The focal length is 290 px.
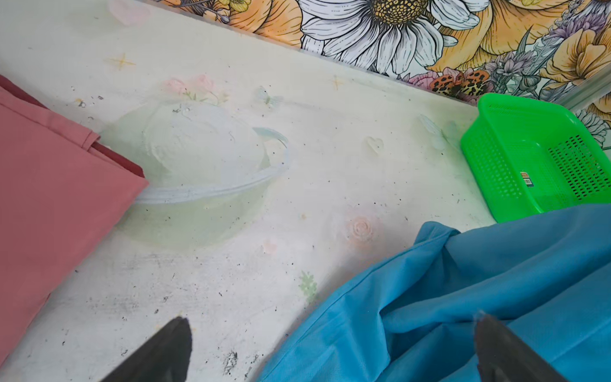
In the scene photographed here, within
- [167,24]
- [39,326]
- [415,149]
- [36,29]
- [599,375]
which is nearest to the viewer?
[599,375]

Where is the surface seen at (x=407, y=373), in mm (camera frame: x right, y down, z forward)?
(95, 156, 272)

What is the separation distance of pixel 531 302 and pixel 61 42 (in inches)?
22.14

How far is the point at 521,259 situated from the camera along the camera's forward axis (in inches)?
9.07

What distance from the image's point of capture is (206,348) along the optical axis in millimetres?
304

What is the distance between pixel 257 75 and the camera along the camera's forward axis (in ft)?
1.551

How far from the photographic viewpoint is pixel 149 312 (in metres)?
0.302

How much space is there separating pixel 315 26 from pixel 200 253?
1.385 feet

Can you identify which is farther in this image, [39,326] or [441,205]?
[441,205]

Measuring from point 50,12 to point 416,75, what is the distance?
2.060 ft

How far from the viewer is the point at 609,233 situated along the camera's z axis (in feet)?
0.561

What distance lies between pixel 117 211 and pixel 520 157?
766 millimetres

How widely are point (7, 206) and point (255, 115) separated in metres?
0.270

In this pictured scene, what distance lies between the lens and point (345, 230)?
40.8 centimetres

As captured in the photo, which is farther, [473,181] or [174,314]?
[473,181]

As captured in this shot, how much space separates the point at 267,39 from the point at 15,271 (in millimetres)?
469

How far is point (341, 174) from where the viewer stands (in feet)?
1.460

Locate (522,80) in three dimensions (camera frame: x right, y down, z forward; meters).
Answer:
(0.531, -0.252, 0.644)

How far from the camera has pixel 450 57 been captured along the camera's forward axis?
586 mm

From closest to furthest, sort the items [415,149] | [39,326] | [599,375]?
[599,375] < [39,326] < [415,149]

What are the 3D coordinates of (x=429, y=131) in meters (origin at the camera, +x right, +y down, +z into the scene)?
(0.256, -0.116, 0.567)

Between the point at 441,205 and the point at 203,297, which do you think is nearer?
the point at 203,297

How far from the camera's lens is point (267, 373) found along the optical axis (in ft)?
0.993
